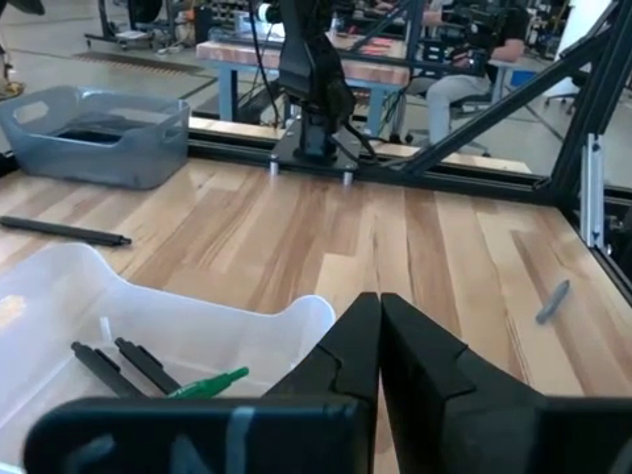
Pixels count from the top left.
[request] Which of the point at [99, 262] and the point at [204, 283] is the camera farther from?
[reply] the point at [204, 283]
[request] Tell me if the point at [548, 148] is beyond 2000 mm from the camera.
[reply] yes
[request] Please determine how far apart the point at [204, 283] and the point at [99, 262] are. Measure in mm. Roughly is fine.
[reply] 114 mm
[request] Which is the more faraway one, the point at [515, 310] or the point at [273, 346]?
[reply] the point at [515, 310]
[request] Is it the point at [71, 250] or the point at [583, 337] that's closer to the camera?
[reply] the point at [71, 250]
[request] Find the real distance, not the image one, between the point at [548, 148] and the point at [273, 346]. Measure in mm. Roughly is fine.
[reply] 3456 mm
